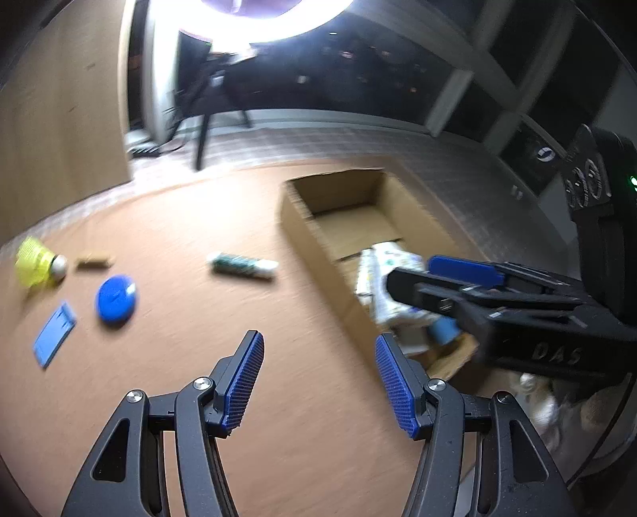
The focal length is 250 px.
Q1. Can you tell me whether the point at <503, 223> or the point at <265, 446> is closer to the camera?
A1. The point at <265, 446>

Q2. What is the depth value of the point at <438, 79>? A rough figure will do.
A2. 0.59 m

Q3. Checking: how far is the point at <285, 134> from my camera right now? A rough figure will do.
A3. 0.46 m

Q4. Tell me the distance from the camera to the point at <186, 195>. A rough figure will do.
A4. 0.29 m

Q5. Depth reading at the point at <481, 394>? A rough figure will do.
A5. 0.24 m

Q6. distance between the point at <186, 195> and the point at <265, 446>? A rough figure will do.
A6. 0.32 m

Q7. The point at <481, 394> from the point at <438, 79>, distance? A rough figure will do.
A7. 0.93 m

